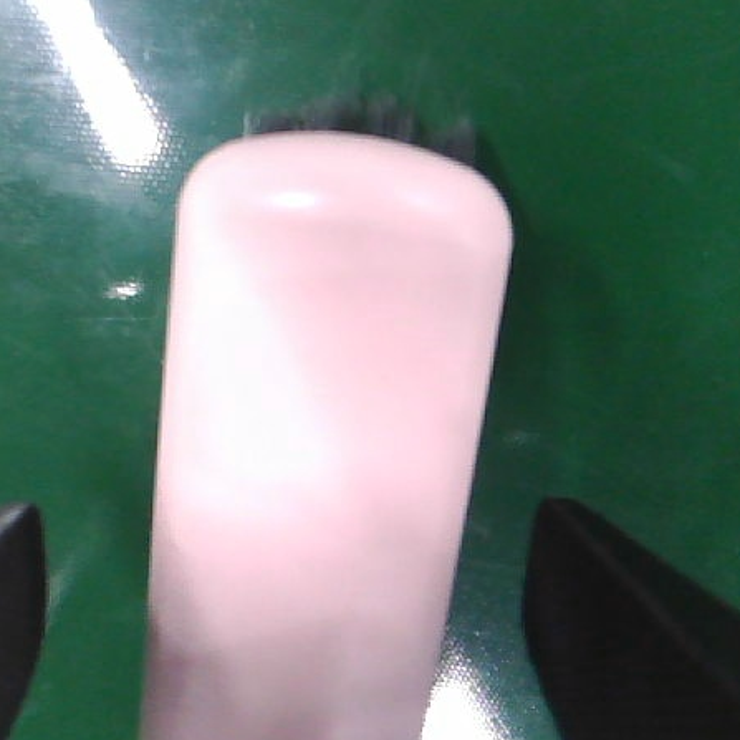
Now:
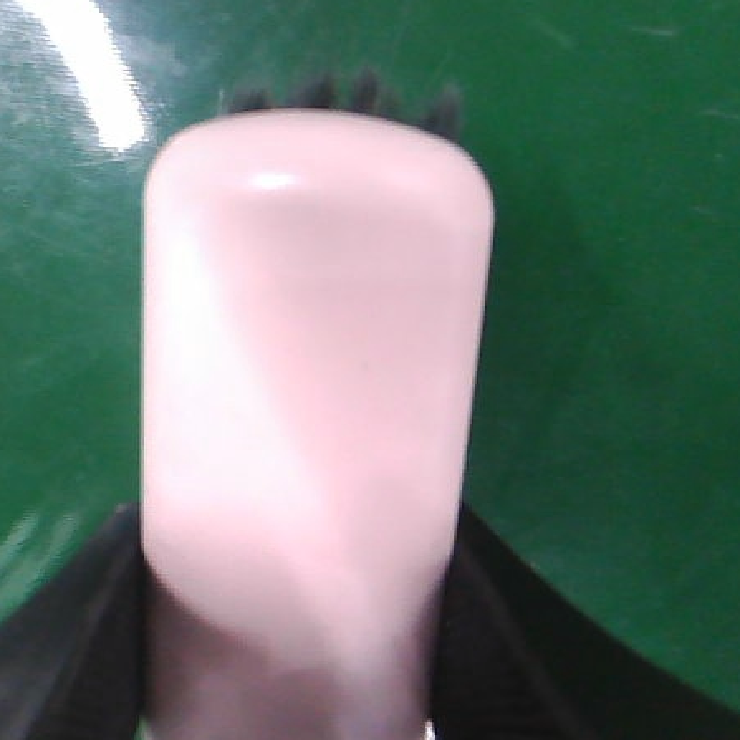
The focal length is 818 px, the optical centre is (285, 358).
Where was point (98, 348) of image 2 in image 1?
[55, 546]
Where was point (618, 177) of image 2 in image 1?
out of view
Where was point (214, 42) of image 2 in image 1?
hidden
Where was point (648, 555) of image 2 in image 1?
out of view
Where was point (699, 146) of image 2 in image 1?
out of view
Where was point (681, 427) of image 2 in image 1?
out of view
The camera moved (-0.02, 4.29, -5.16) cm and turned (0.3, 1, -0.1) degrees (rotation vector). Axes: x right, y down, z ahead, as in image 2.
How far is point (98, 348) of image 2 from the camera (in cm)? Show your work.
In image 1: (55, 546)
Lens distortion: small
Without the rotation = (55, 546) rotated by (-0.3, -1, 0.1) degrees = (39, 551)
Disparity in y = 551 − 348 = 203 px
Pixels from centre = 551 − 358 = 193 px
Depth = (focal length × move down − pixels from centre × move ahead) / disparity = (818 × 4.29 − 193 × (-5.16)) / 203 = (3509.22 − (-995.88)) / 203 = 4505.1 / 203 = 22.2 cm
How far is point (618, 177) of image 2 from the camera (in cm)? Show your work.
In image 1: out of view, so can't triangulate
Depth ≈ 20.2 cm
